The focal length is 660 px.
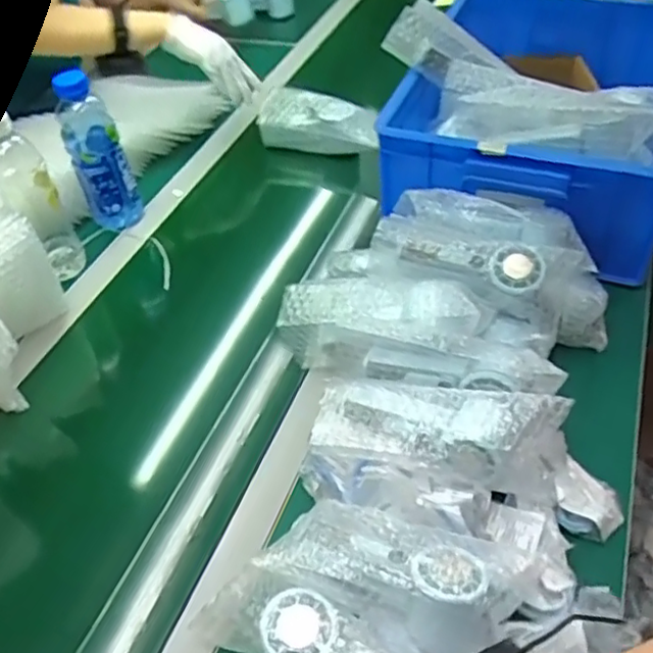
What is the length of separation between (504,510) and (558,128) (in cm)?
40.6

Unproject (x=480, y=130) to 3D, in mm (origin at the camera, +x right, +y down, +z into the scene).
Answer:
(176, -226, 763)

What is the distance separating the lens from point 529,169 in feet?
2.369

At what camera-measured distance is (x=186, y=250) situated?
1213 mm

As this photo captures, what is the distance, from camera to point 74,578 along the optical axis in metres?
0.922

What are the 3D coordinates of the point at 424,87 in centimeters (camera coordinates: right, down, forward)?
(12.9, -31.3, 86.7)

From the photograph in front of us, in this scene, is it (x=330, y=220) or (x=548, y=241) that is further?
(x=330, y=220)

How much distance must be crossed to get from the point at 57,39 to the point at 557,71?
74.4 centimetres

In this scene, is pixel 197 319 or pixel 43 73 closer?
pixel 43 73

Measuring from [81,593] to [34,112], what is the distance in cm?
71.1

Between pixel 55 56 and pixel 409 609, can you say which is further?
pixel 55 56

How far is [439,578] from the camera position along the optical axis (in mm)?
484

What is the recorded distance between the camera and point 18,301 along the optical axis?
728 mm

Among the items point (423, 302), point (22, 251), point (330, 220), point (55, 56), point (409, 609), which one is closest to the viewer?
point (409, 609)

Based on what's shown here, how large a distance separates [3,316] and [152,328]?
0.346 meters

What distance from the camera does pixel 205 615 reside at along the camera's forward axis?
20.61 inches

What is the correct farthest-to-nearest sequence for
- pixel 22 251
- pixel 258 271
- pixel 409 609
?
pixel 258 271
pixel 22 251
pixel 409 609

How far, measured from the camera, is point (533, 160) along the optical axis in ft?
2.337

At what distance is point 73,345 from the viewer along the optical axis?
856mm

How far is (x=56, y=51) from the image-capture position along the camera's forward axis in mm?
952

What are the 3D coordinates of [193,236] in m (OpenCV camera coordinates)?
(-0.240, -0.163, 1.195)

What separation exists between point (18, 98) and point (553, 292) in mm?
820

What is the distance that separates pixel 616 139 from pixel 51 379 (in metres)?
0.718
